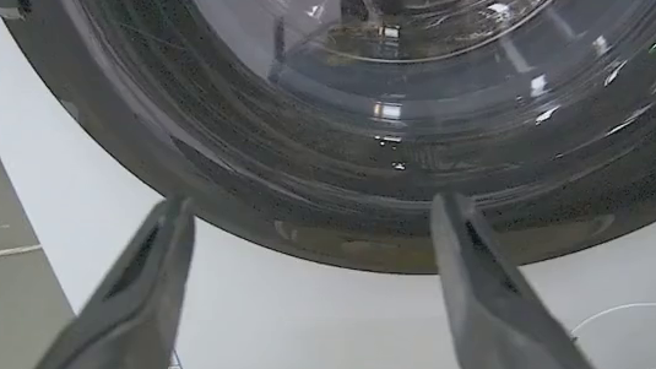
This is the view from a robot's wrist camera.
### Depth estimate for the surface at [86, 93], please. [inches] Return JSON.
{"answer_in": 13.8}

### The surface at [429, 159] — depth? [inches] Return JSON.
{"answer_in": 15.4}

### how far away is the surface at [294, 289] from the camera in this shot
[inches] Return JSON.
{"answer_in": 19.6}

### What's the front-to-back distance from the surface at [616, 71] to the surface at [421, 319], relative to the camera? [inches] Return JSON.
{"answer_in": 6.1}

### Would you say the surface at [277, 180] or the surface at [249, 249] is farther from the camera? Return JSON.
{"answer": "surface at [249, 249]"}

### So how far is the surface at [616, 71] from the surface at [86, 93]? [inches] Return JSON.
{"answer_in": 12.5}

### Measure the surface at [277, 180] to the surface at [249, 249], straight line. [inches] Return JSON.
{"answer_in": 4.1}

